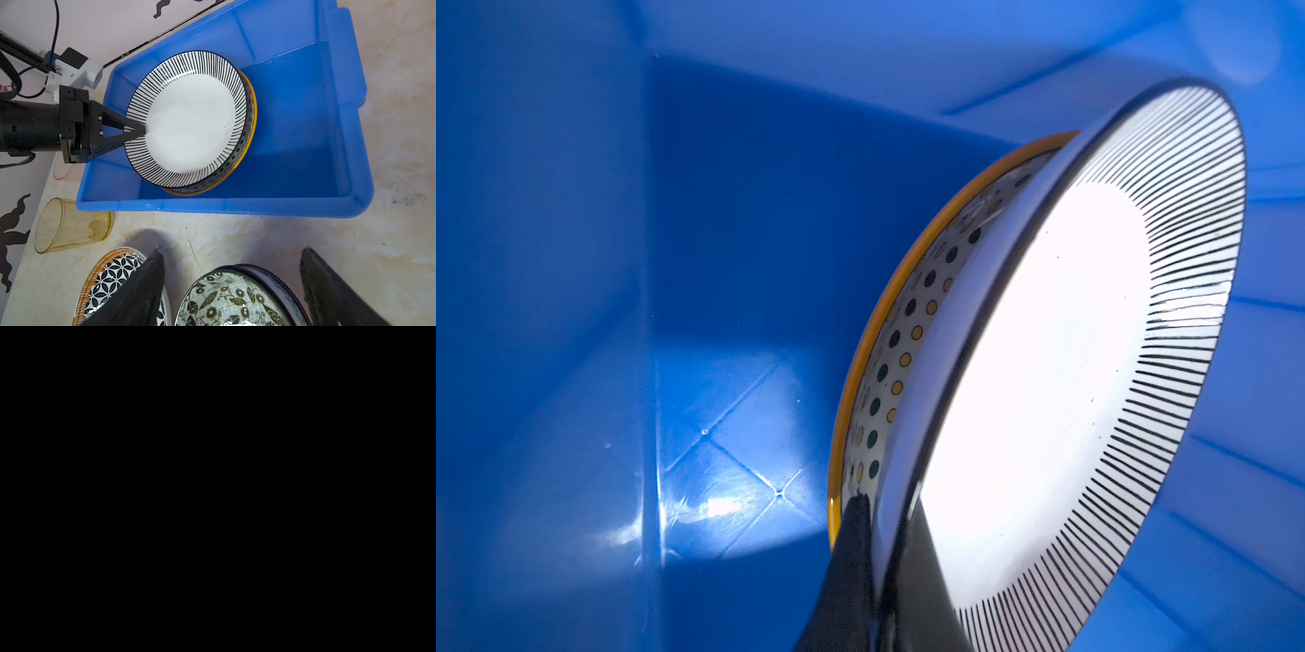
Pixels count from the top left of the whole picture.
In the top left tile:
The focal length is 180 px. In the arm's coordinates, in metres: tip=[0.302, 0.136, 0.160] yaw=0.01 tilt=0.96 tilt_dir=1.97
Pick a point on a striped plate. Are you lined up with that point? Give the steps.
Striped plate: at (190, 118)
Going straight down, the gripper lands at: (288, 245)
Gap right in the picture ≈ -0.130 m
Gap up in the picture ≈ 0.179 m
Picture right, in the arm's axes = (cos(yaw), sin(yaw)) = (cos(0.01), sin(0.01)) = (1.000, 0.010)
Picture up, in the arm's axes = (-sin(yaw), cos(yaw)) = (-0.010, 1.000)
Move = gap right × picture right + gap up × picture up = -0.130 × (1.000, 0.010) + 0.179 × (-0.010, 1.000) = (-0.132, 0.178) m
Goal = tip + move = (0.302, 0.136) + (-0.132, 0.178) = (0.170, 0.314) m
Distance to move = √((-0.132)² + 0.178²) = 0.222 m
Lined up (within 0.02 m)? 0.222 ≥ 0.02, so no
